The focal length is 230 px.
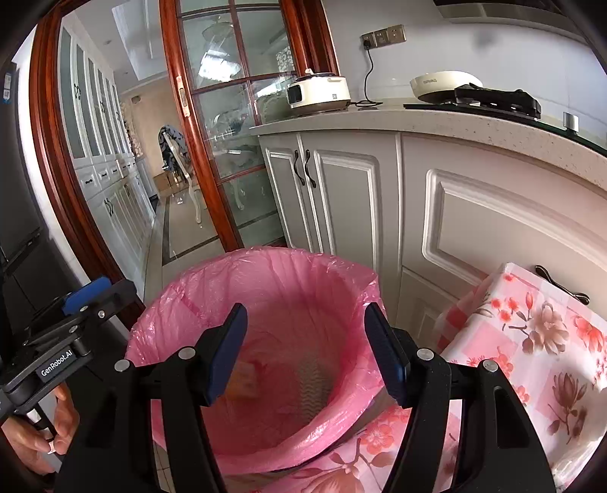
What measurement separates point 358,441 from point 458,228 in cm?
38.1

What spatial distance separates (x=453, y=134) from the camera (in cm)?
26.9

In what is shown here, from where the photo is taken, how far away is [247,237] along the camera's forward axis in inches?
53.66

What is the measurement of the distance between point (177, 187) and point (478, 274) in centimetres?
513.4

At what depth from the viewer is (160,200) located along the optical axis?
3833 mm

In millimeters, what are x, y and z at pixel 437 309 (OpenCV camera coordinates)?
(321, 143, 496)

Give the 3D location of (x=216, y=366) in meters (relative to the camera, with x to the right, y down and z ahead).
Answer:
(-0.034, 0.044, 0.077)

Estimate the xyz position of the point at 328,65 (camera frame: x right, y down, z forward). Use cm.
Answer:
(12.8, -103.9, 100.4)

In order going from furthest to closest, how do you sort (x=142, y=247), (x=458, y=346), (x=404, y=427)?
(x=142, y=247)
(x=458, y=346)
(x=404, y=427)

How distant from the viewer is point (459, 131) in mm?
256

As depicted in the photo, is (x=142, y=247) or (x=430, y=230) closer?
(x=430, y=230)

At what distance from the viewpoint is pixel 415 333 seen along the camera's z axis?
61.4 centimetres

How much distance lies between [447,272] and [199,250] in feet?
5.961

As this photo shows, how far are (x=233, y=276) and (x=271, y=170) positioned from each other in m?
0.826

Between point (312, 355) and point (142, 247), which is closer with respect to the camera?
point (312, 355)

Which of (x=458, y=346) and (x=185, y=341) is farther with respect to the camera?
(x=185, y=341)

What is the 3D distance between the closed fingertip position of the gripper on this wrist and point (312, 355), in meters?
0.215

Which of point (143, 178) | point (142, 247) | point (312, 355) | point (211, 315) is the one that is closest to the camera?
point (211, 315)

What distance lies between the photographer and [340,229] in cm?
74.5

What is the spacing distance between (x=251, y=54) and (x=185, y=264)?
1.540m

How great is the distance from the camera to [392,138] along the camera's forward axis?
401 mm

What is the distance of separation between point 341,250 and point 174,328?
0.641m

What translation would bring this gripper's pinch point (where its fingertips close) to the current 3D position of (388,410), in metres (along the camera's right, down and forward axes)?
(0.072, 0.105, 0.035)

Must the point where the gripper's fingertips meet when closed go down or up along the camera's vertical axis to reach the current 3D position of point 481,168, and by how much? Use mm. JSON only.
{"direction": "up", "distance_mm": 164}

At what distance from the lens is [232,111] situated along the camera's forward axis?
3.328 ft

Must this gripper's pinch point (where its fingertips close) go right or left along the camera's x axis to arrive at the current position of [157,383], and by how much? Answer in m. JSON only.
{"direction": "left", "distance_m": 0.055}

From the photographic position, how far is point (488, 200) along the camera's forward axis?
0.941ft
